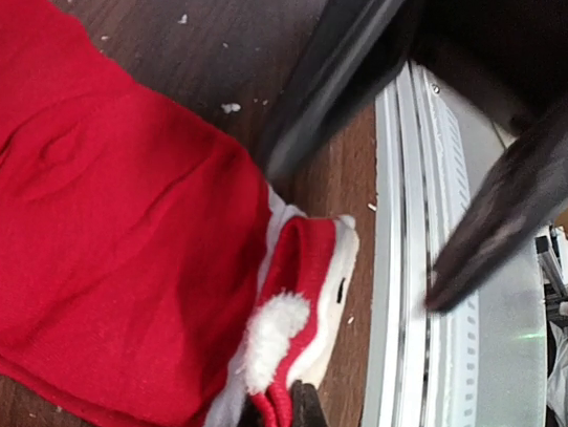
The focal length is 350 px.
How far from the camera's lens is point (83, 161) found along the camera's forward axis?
7.4 centimetres

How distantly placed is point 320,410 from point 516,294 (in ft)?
1.209

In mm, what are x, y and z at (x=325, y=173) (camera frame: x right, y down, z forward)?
(18, -17, 150)

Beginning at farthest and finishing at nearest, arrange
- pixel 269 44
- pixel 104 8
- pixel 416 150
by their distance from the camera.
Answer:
pixel 416 150, pixel 269 44, pixel 104 8

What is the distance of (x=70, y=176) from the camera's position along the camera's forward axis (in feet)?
0.233

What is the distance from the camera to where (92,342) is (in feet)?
0.216

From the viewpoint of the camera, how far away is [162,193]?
0.088m

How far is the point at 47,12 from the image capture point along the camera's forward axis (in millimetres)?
72

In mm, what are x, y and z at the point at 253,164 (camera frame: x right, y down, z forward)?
(-10, -16, 111)

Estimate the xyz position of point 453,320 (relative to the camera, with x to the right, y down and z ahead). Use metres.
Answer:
(0.107, 0.067, 0.198)

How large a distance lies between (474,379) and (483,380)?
2.4 cm

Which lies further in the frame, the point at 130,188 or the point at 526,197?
the point at 130,188

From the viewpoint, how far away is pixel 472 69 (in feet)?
0.313

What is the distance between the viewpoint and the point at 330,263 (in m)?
0.090

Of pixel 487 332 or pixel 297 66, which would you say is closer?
pixel 297 66

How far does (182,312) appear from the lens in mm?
83

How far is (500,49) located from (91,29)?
127mm

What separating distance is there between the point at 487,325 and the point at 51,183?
0.968 feet

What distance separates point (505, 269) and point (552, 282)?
515 millimetres

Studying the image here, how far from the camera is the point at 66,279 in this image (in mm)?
66

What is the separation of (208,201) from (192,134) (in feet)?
0.067

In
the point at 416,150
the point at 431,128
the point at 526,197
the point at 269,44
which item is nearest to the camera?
the point at 526,197

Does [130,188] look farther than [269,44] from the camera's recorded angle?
No
